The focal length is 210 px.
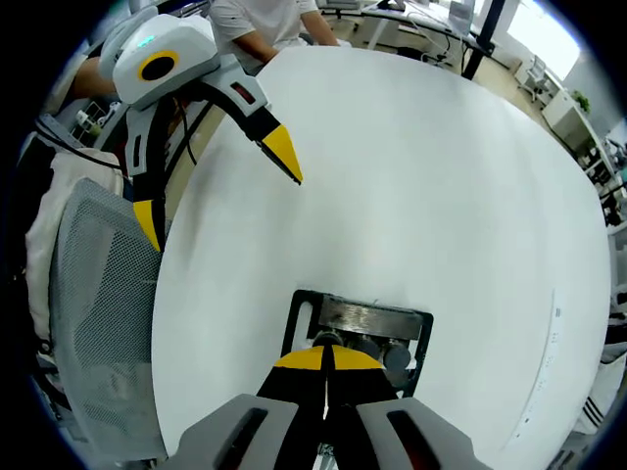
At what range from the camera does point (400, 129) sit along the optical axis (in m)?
0.23

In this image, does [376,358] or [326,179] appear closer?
[376,358]

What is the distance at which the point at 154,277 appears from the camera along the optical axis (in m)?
0.22

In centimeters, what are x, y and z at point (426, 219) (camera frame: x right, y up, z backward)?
(11.1, 3.0, -20.3)

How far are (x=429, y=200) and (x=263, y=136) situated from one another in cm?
18.2

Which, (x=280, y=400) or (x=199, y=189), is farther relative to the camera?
(x=199, y=189)

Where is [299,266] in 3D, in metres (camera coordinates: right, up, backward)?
(-0.023, -0.018, -0.199)

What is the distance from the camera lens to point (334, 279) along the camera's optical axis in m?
0.19

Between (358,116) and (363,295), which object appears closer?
(363,295)

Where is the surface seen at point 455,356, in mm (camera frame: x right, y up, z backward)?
(142, -118, -169)

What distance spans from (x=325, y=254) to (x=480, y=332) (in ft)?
0.66

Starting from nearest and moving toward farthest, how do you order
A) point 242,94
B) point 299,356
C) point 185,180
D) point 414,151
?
point 299,356 < point 242,94 < point 414,151 < point 185,180

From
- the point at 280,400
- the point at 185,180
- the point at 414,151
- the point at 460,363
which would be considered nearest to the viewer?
the point at 280,400

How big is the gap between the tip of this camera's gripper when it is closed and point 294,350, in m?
0.07

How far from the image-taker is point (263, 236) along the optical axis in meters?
0.21

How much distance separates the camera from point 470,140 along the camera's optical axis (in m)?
0.23

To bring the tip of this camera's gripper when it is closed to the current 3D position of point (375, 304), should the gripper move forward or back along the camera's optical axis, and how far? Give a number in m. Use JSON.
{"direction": "forward", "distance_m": 0.062}

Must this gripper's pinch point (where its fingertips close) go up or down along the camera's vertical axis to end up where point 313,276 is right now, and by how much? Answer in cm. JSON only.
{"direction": "up", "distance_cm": 3.5}

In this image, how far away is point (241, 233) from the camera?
21.0cm

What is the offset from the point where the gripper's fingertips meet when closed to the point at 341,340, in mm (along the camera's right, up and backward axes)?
(8, 0, -4)

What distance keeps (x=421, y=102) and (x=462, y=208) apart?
19.2 centimetres

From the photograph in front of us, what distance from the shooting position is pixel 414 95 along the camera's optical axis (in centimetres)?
25.0

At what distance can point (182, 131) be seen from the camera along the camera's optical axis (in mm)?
1019

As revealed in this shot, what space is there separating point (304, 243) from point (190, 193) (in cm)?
17.2

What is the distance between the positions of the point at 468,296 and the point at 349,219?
0.515 feet

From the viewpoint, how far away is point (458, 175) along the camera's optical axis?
0.698 ft

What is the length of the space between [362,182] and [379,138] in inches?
2.88
